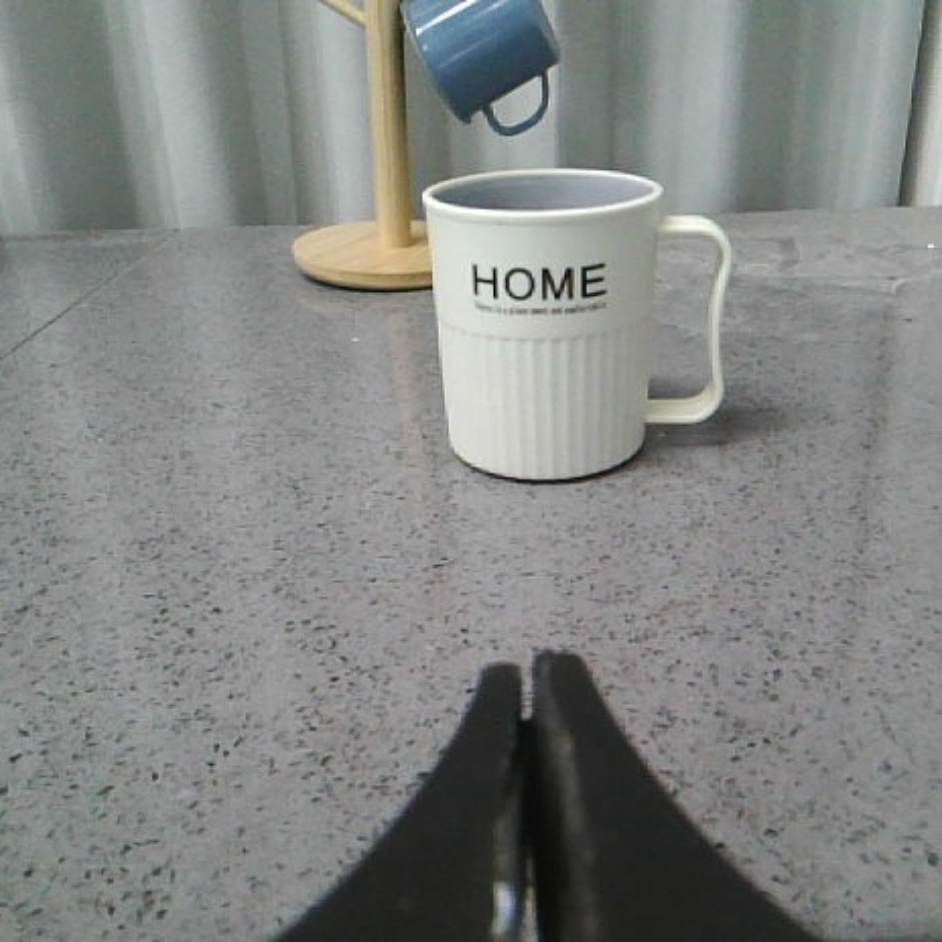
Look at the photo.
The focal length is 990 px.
Q1. Within 4 centimeters, is the end effector aimed at the cup at pixel x=541, y=252? Write 1 for yes and 0 for no.
A1. 1

Q2. How far ahead along the tool axis is the cup at pixel x=541, y=252 from the TCP?
A2. 20.5 centimeters

